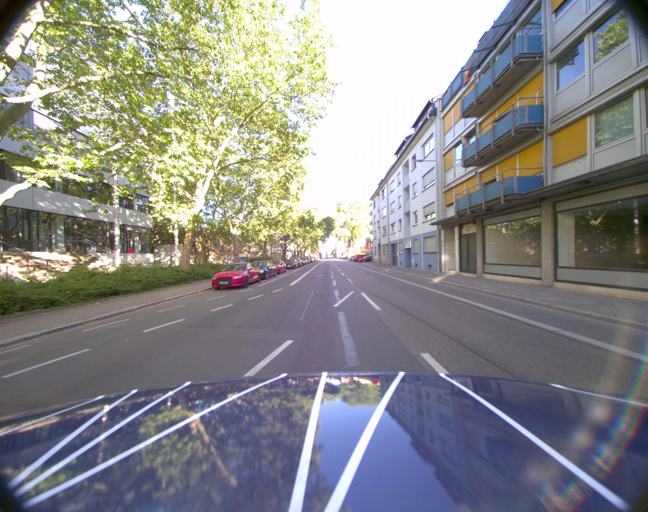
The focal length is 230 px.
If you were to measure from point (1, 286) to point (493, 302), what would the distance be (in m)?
15.1

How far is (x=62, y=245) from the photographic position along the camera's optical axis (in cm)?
1931

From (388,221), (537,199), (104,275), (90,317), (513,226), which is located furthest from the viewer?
(388,221)

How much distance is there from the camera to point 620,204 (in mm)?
6793

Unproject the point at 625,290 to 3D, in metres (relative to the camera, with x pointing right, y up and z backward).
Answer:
(8.90, -0.94, -6.76)

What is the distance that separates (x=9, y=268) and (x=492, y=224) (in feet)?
80.8

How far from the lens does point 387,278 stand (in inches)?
656

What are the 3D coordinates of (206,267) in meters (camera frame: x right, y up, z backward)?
(-9.48, -0.71, -18.11)

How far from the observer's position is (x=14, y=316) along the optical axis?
6371 millimetres

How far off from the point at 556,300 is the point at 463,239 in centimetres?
783

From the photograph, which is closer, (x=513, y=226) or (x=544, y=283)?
(x=544, y=283)

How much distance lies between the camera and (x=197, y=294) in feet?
37.8

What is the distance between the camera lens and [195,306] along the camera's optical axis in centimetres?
859

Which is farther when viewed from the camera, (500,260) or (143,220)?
(143,220)

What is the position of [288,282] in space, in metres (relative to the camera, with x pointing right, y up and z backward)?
(-2.54, -1.63, -15.55)

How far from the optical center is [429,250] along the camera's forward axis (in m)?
19.8

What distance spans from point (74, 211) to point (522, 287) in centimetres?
3179

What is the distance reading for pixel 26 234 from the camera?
55.7 ft

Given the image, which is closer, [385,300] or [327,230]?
[385,300]

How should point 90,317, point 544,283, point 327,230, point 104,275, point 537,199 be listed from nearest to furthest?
1. point 90,317
2. point 537,199
3. point 544,283
4. point 104,275
5. point 327,230

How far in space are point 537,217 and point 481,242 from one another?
3.43 m

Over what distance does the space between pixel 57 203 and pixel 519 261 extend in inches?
1297

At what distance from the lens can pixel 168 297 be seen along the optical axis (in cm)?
1030
